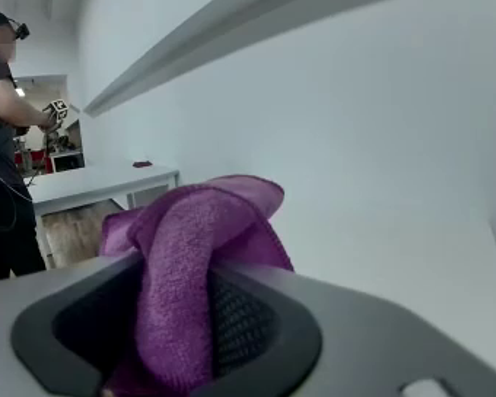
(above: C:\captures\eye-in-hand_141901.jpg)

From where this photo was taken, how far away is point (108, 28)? about 1.165m
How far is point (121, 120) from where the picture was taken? about 1.762m
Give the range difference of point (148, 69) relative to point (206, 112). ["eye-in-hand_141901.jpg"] about 0.214m
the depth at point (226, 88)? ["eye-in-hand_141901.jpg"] about 0.867m
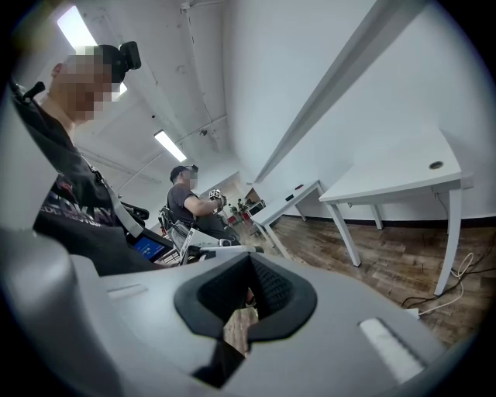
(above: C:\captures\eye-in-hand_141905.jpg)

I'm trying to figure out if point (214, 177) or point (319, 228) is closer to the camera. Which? point (319, 228)
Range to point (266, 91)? about 1.087m
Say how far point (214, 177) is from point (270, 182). about 1.956m
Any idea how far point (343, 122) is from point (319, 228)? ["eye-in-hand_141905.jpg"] about 1.553m
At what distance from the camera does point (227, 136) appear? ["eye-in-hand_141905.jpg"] about 3.300m
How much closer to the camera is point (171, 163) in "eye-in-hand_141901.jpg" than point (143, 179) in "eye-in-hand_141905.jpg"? 1.524m
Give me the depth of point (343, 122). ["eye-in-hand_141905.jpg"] about 0.739m
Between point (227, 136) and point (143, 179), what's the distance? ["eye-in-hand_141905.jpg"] about 2.956m
